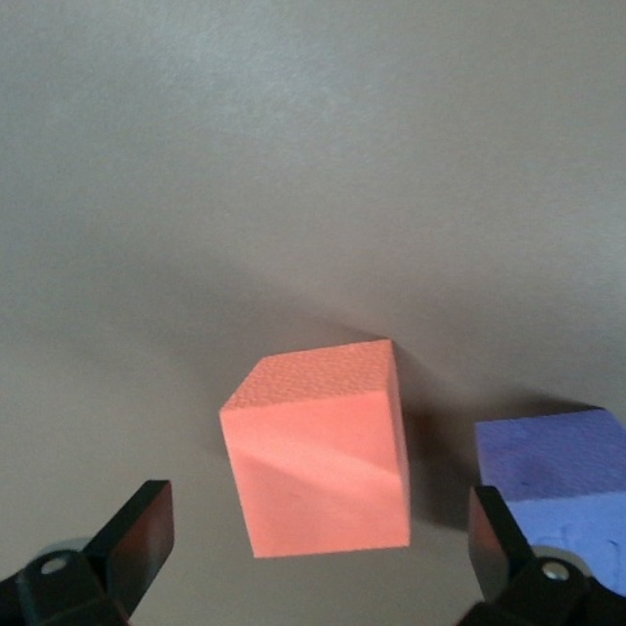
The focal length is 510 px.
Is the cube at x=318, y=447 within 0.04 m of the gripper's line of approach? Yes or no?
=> yes
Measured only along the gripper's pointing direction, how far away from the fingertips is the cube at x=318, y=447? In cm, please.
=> 1.0
